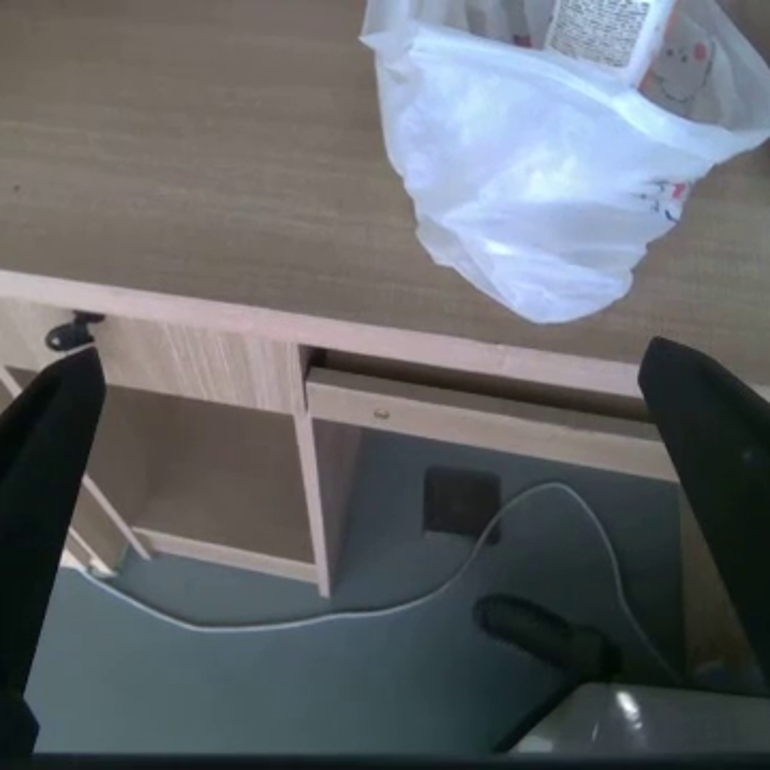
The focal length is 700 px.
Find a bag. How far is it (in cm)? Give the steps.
Position in the image: (552, 159)
Edge pixels: (392, 161), (724, 161)
Apparent size = 724 - 392 = 332 px
True size ≈ 16.7 cm
Distance from the camera = focal length × true size / apparent size = 700 × 16.7 / 332 = 35.2 cm
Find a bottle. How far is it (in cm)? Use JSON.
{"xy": [606, 33], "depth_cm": 38.6}
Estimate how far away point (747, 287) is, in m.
0.405
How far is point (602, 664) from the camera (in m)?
0.959
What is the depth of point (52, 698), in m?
0.989
